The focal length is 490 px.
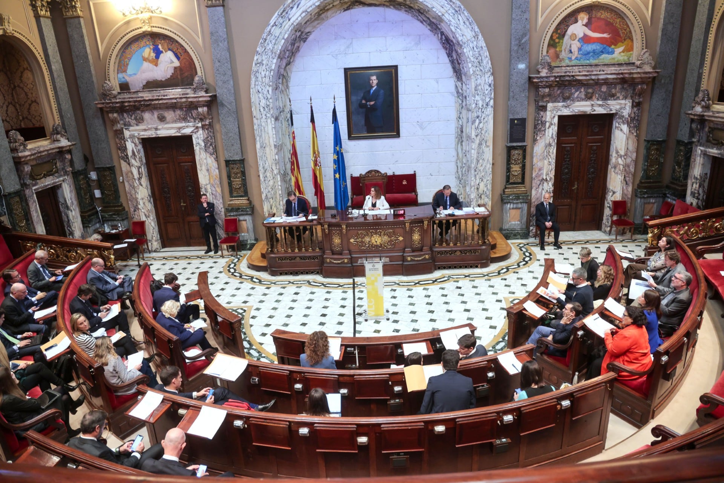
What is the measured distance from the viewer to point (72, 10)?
33.3 feet

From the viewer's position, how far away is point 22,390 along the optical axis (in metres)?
5.02

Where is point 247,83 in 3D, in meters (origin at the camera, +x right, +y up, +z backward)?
(-2.46, 3.41, -10.51)

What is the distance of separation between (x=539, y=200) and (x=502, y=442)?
8075mm

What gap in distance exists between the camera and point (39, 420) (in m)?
4.41

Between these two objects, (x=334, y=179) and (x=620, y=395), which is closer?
(x=620, y=395)

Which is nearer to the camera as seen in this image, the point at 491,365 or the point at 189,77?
the point at 491,365

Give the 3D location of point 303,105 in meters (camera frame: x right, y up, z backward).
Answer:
(-1.46, 3.39, -12.14)

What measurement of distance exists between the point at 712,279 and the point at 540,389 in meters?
4.76

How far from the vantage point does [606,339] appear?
4887mm

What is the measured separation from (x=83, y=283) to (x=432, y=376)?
576 cm

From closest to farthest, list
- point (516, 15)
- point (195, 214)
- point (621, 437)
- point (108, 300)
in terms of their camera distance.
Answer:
point (621, 437)
point (108, 300)
point (516, 15)
point (195, 214)

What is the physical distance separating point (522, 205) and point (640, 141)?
2.84 m

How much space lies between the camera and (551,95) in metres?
10.4

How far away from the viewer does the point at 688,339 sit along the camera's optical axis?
5.14m

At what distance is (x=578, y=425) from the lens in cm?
429

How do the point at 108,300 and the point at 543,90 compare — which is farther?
the point at 543,90

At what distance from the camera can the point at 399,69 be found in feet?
38.9

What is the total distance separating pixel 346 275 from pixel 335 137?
138 inches

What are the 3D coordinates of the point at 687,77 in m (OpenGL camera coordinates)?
(6.58, 3.32, -9.87)

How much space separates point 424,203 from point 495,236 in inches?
100

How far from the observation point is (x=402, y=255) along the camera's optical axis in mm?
9531

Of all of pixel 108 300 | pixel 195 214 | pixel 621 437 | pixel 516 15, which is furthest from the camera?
pixel 195 214
